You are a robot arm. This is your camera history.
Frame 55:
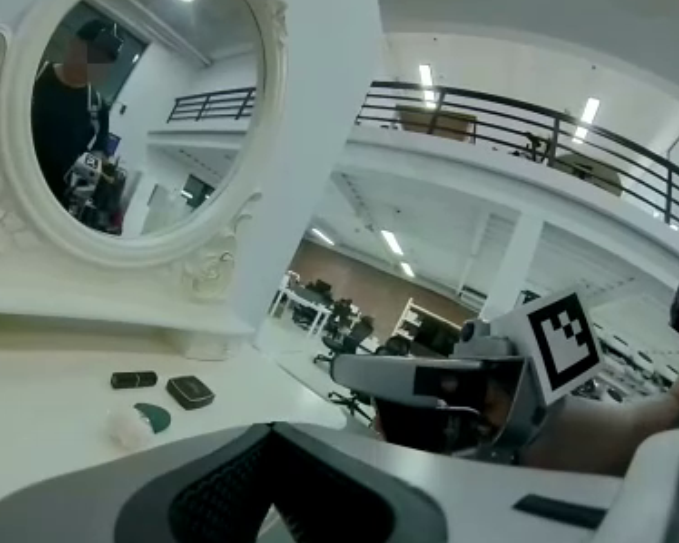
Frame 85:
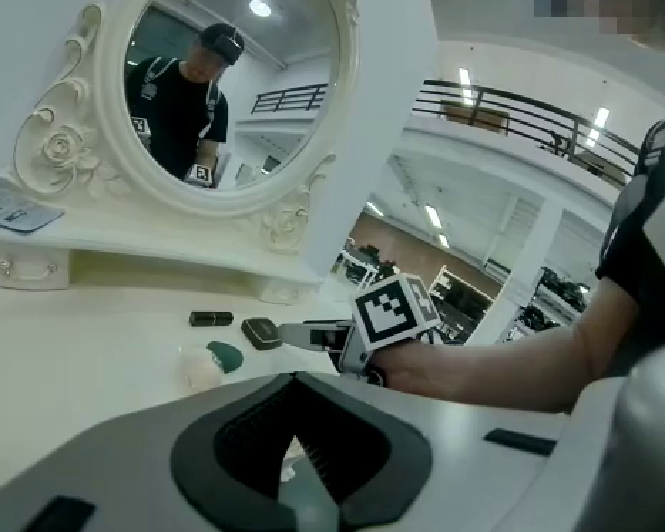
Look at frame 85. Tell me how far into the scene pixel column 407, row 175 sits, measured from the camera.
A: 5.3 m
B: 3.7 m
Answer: B
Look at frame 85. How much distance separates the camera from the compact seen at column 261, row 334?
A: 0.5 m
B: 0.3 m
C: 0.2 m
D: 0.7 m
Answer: B
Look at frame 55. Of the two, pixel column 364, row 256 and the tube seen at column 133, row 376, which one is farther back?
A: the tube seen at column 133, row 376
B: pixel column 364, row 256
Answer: B
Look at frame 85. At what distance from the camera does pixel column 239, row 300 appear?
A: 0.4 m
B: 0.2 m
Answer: A
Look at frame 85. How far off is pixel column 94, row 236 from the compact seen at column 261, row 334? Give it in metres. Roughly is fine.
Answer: 0.3 m
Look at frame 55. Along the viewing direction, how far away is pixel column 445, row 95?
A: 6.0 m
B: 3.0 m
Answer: B
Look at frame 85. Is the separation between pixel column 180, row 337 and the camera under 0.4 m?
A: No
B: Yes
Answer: B
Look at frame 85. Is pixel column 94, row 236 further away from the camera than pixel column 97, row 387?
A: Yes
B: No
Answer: A
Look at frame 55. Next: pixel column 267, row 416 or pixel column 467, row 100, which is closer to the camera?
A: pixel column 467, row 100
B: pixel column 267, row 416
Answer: B
